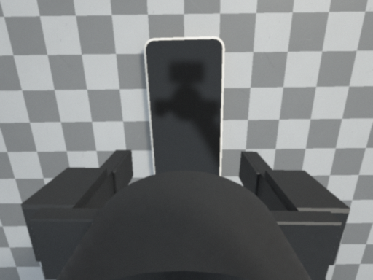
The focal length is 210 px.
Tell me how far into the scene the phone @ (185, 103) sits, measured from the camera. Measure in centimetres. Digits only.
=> 20.3
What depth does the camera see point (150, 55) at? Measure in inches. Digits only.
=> 7.5
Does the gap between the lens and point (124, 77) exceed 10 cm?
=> yep
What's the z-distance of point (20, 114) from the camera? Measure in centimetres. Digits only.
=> 21.5
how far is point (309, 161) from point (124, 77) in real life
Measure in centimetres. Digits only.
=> 21.7
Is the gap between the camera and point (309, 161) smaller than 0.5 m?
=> yep
